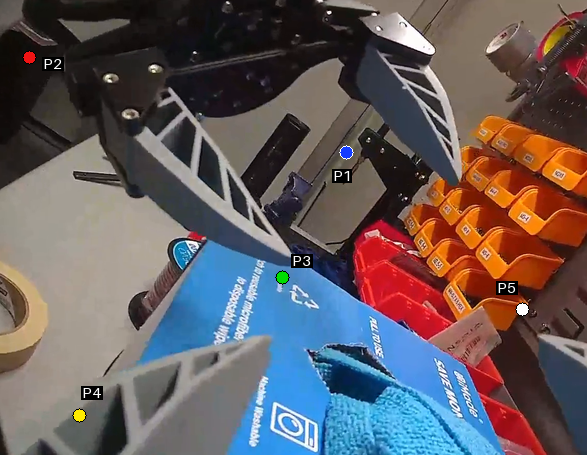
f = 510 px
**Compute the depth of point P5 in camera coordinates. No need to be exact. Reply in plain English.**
The camera is 66 centimetres from point P5.

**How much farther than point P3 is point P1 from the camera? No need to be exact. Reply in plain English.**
Roughly 234 centimetres farther from the camera.

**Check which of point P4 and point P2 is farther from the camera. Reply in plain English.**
Point P2 sits farther back.

